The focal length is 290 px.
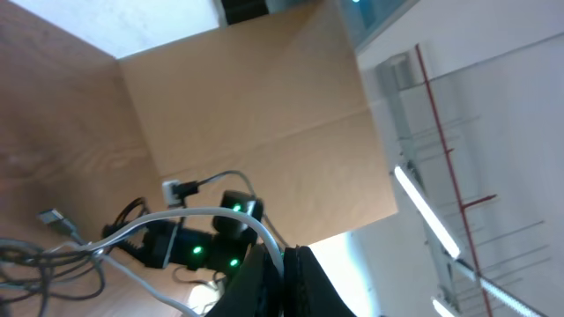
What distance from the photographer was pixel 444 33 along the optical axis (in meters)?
2.029

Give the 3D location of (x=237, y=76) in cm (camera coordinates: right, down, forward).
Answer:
(-16.0, -28.1, 97.5)

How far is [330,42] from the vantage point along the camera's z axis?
3.254 feet

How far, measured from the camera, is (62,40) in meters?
0.699

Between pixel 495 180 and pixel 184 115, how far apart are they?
351.2 centimetres

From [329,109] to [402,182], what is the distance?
241.4 cm

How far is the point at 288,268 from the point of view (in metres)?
0.081

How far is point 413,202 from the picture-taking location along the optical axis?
315.6 centimetres

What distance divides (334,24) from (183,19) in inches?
19.64

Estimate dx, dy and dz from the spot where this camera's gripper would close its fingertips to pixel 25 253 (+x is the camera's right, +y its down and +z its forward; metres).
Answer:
(-0.379, 0.105, 0.321)

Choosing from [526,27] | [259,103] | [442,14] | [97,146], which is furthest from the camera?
[526,27]

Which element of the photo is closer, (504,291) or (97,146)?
(97,146)

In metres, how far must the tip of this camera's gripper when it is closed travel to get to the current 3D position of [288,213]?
0.930

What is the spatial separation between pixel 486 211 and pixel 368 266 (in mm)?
1471

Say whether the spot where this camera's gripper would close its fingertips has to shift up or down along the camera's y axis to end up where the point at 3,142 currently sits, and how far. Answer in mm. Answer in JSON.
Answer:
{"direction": "up", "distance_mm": 59}

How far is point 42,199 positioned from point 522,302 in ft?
9.598

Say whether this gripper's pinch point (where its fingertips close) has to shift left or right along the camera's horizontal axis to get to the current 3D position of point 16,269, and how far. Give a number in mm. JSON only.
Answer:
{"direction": "left", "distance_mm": 372}

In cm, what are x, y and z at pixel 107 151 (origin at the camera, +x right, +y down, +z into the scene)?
(-45.4, -1.7, 73.0)

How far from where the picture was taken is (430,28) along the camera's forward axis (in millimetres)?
1854

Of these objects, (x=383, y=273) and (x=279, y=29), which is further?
(x=383, y=273)

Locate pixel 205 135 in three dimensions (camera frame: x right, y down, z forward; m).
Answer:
(-0.267, -0.080, 0.971)

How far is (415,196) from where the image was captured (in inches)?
115.11

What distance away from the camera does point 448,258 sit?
3258 mm

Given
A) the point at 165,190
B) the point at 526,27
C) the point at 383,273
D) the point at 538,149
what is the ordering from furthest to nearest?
the point at 383,273 → the point at 538,149 → the point at 526,27 → the point at 165,190

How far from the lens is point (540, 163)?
8.809ft

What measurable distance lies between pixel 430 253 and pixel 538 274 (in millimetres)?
1056
